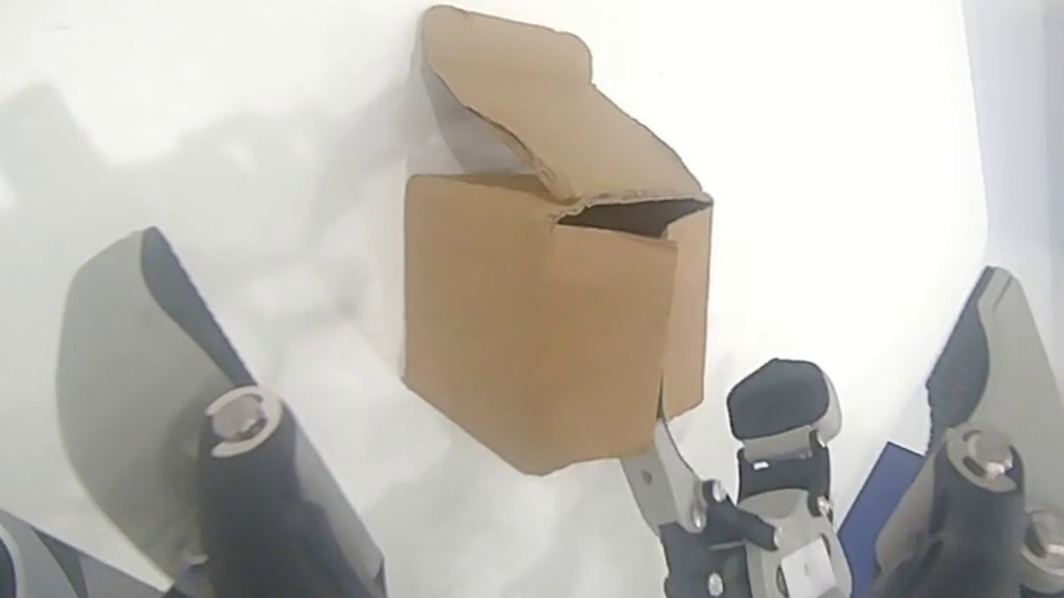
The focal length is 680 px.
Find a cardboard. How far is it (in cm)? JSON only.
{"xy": [557, 285], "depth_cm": 20.2}
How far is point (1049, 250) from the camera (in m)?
3.41
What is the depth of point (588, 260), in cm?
20.5
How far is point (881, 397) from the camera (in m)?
0.60
